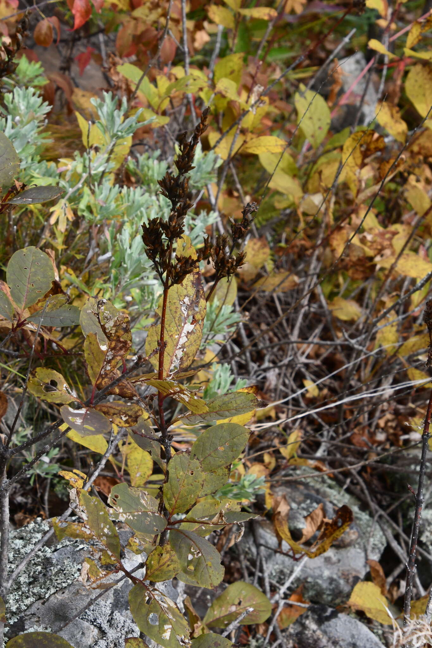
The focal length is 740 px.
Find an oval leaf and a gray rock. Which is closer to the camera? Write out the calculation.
Oval leaf: at (238, 606), depth ≈ 56.1 cm
Gray rock: at (329, 564), depth ≈ 69.9 cm
Depths: 56.1 < 69.9
Closer to the camera: oval leaf
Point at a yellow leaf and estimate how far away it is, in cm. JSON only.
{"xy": [312, 115], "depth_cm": 85.9}
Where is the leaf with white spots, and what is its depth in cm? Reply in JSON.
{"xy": [179, 325], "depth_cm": 45.6}
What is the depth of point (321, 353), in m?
0.917
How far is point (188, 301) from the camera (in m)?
0.460
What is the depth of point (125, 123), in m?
0.627
